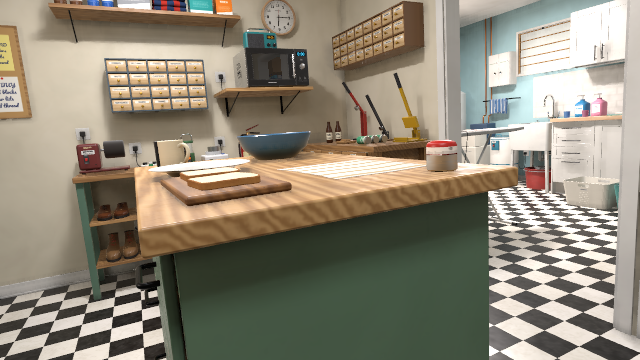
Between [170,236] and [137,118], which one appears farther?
[137,118]

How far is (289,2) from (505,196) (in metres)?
3.378

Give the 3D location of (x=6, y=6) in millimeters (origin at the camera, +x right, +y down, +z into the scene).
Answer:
(-2020, -1118, 2418)

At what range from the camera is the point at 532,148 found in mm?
4750

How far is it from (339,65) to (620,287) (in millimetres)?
2491

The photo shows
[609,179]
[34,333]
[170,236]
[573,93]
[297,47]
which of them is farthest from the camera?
[573,93]

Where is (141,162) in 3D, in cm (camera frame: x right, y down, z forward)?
(-135.8, -13.3, 285.5)

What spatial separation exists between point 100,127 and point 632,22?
3.101 meters

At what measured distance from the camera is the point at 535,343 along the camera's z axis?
1.651m

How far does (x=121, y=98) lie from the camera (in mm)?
2581

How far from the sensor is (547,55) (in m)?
5.010

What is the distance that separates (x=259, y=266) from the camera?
57.4cm

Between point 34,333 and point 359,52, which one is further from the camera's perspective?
point 359,52

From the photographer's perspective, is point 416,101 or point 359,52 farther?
point 359,52

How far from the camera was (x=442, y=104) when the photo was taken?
2.482 meters

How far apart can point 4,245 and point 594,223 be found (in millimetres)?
4607

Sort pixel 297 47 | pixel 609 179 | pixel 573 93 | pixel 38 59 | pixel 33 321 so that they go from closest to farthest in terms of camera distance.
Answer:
pixel 33 321, pixel 38 59, pixel 297 47, pixel 609 179, pixel 573 93

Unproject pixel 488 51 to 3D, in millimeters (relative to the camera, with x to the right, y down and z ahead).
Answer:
(2609, -1989, 5811)

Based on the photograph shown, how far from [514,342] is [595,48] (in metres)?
3.982

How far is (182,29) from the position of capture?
2894 mm

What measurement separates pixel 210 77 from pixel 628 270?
2890mm

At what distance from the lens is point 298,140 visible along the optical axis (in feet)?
4.388

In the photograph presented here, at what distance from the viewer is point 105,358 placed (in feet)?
5.787
